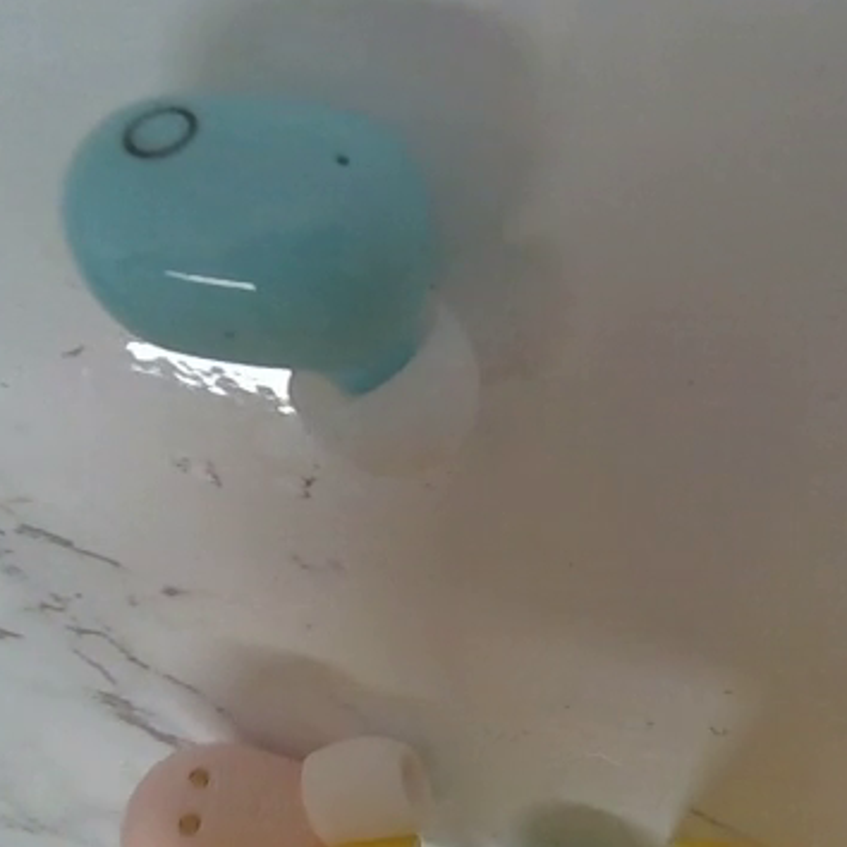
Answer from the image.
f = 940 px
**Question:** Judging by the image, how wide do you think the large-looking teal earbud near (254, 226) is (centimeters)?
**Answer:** Close to 2.1 cm.

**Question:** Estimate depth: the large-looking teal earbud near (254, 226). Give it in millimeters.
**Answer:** Around 49 mm.

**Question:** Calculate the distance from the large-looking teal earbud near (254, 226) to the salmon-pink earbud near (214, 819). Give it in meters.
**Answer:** My estimate is 0.060 m.

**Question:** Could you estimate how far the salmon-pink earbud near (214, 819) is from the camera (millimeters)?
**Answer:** That's 87 mm.

